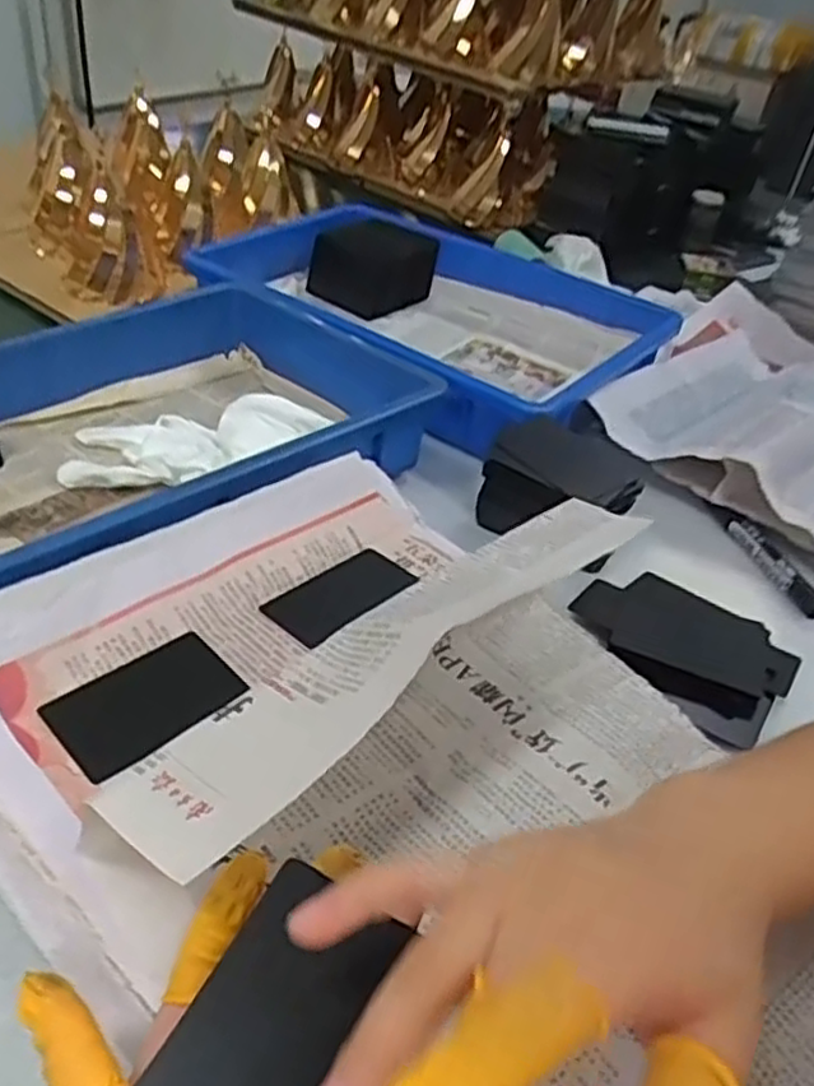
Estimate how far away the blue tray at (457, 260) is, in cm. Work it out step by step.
Edge pixels: (188, 253), (594, 392)
Actual size ≈ 36.9 cm
Apparent size = √((594 - 188)² + (392 - 253)²) = 429 px
Focal length ≈ 830 px
Distance from the camera = focal length × actual size / apparent size = 830 × 36.9 / 429 = 71.4 cm
